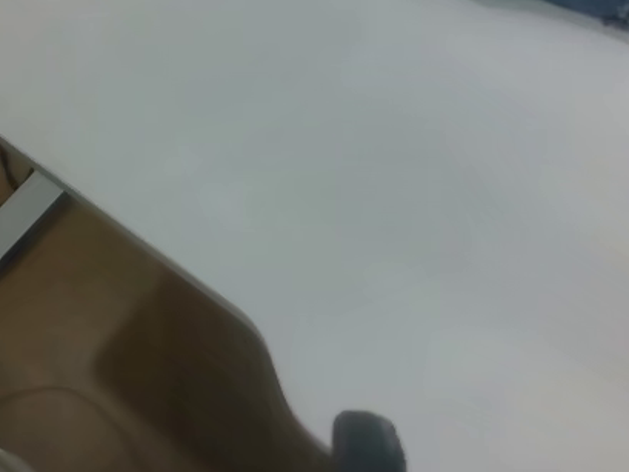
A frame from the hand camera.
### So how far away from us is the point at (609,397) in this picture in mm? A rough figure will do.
Approx. 400 mm.

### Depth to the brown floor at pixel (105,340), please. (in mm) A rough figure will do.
Approx. 1594 mm.

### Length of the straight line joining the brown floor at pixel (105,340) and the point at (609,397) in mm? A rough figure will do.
Approx. 1292 mm.

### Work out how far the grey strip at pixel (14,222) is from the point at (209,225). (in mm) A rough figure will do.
Approx. 1362 mm.

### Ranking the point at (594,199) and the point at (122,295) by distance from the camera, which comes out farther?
The point at (122,295).

